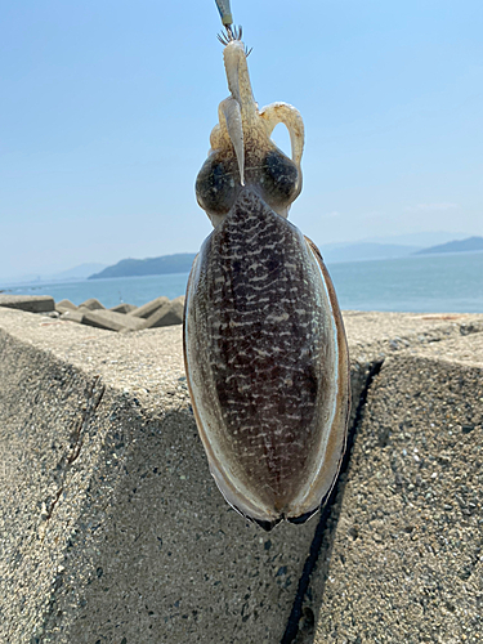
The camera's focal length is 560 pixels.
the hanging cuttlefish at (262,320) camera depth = 28 centimetres.
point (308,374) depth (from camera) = 28 centimetres.
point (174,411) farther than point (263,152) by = 7 centimetres.
